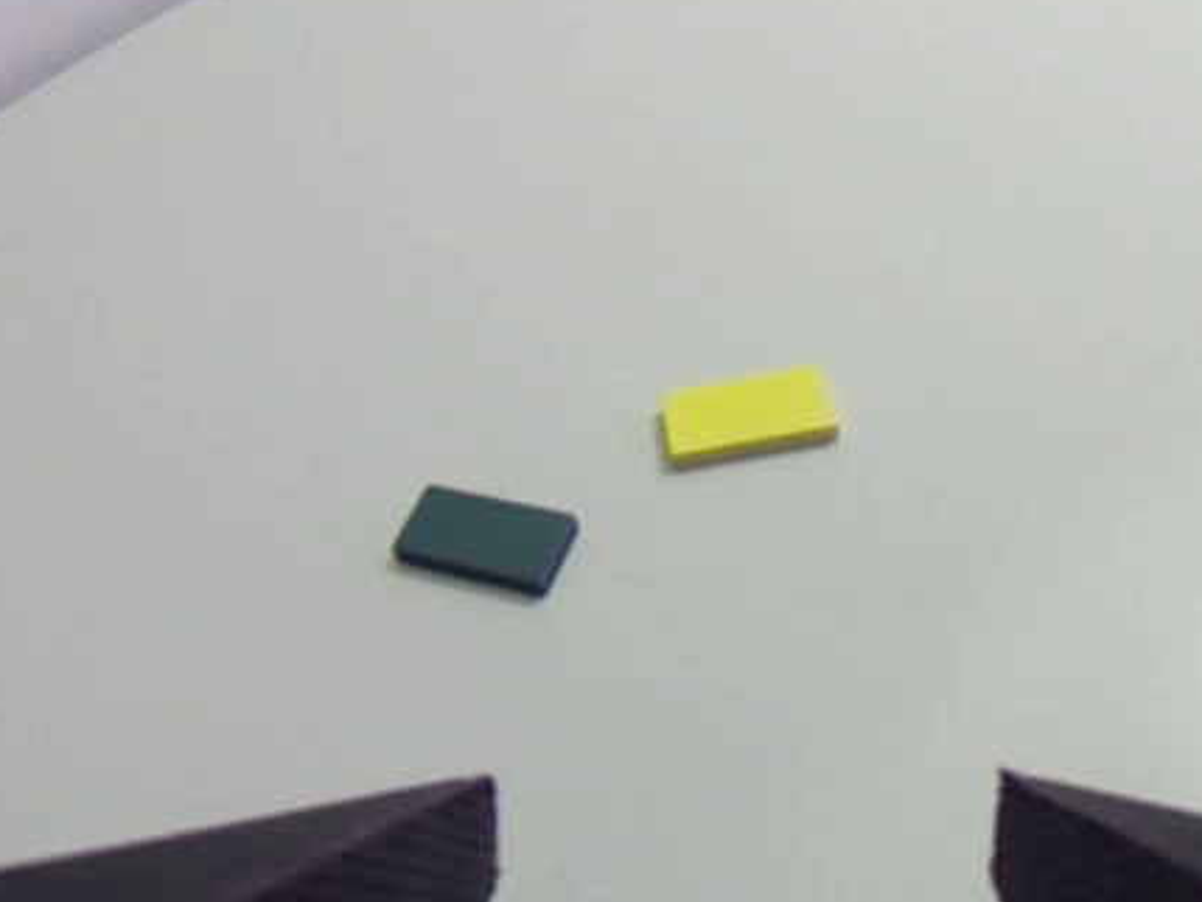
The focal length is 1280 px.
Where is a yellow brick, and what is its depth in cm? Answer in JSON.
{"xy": [746, 415], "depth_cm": 31.2}
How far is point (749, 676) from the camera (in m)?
0.272
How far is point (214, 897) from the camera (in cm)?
7.3
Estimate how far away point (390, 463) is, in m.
0.322
